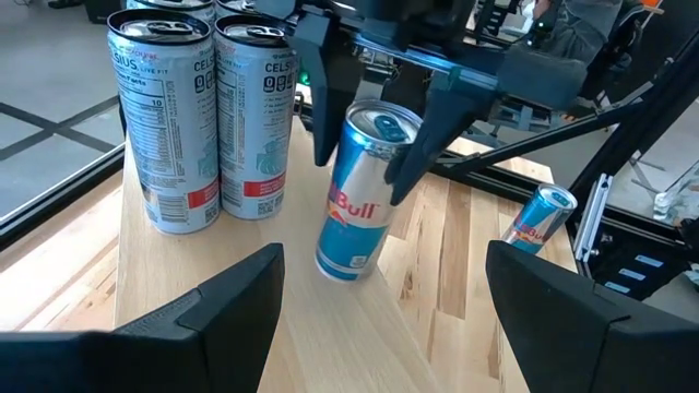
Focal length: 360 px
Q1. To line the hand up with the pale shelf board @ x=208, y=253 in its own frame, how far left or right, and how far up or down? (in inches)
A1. left 4.9, down 3.2

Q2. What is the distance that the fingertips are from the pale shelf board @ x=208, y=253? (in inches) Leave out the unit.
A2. 8.4

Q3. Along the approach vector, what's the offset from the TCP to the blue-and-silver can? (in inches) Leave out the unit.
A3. 4.8

